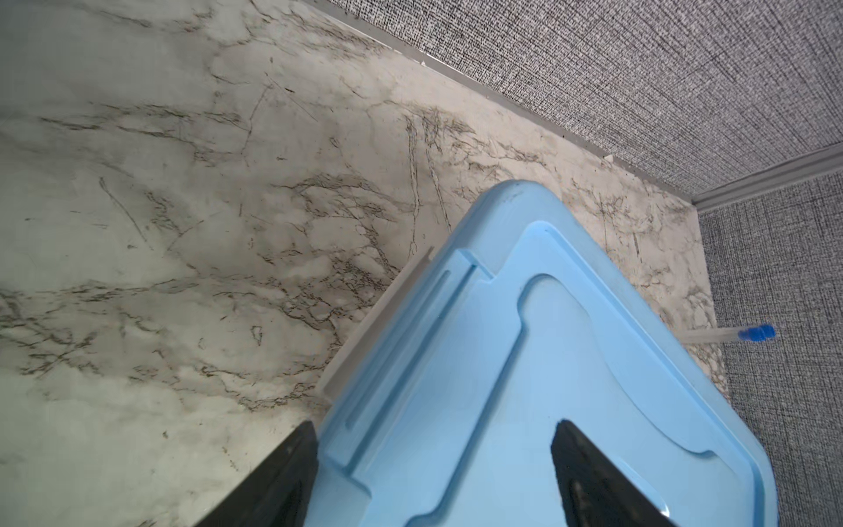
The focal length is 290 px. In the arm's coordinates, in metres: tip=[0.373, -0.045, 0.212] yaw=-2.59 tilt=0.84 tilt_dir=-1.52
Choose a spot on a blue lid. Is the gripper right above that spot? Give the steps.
Blue lid: at (522, 341)
Going straight down, the gripper lands at: (325, 382)
Error right in the image ≈ 0.066 m
Error up in the image ≈ 0.030 m
Image right, in the arm's axes = (cos(yaw), sin(yaw)) = (cos(-2.59), sin(-2.59)) = (-0.852, -0.524)
Image up, in the arm's axes = (-sin(yaw), cos(yaw)) = (0.524, -0.852)
Move = error right · image right + error up · image up = 0.066 · (-0.852, -0.524) + 0.030 · (0.524, -0.852) = (-0.041, -0.060) m
Goal = tip + move = (0.373, -0.045) + (-0.041, -0.060) = (0.332, -0.105) m
Distance to move = √((-0.041)² + (-0.060)²) = 0.073 m
Lined up (within 0.02 m)? 0.073 ≥ 0.02, so no
